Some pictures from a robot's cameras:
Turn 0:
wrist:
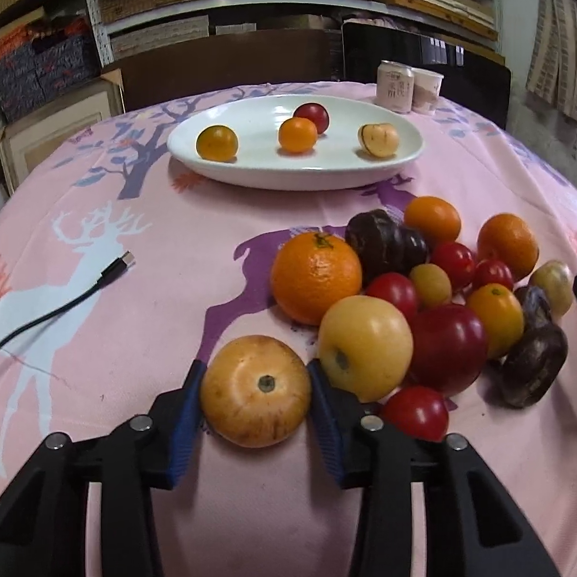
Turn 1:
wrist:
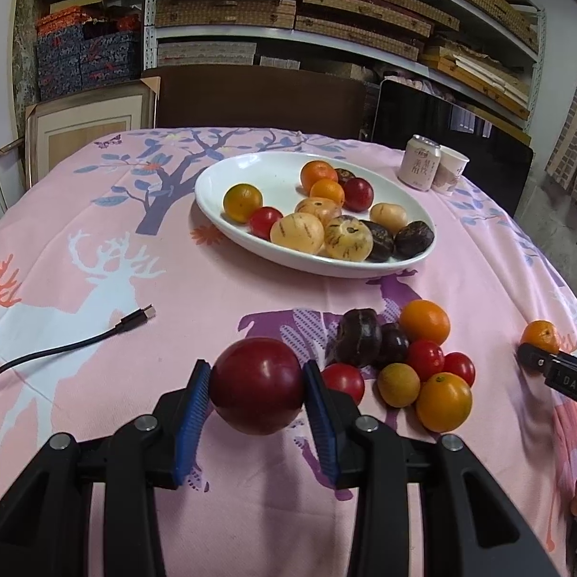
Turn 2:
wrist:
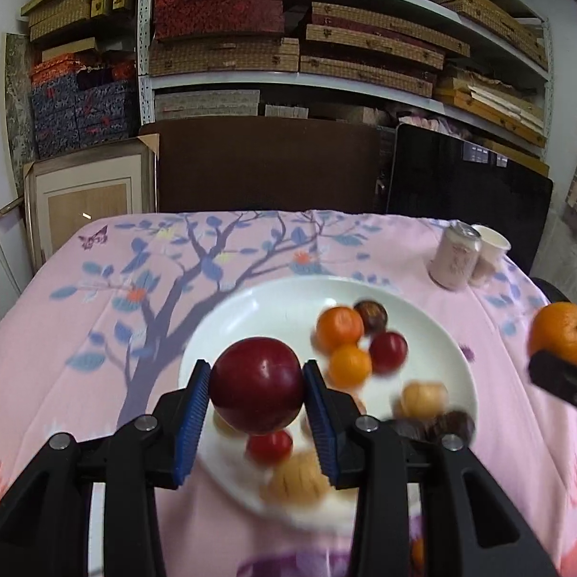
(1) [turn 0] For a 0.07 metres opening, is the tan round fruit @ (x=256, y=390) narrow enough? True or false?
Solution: True
